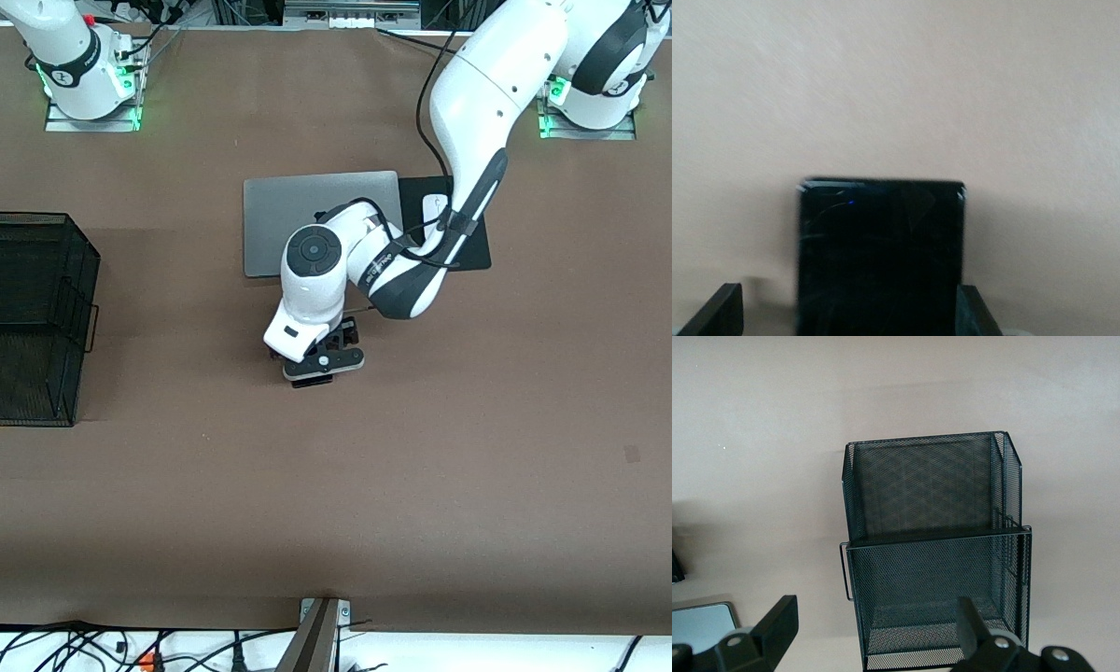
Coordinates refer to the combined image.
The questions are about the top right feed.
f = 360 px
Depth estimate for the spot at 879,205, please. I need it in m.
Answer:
about 0.150 metres
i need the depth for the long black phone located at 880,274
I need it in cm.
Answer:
about 15.1 centimetres
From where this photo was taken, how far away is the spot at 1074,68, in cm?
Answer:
about 17.0 centimetres
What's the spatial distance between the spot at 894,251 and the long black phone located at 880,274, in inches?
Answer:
about 0.4 inches
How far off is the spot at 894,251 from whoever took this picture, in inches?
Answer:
about 5.9 inches
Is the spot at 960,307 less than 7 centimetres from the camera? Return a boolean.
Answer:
false
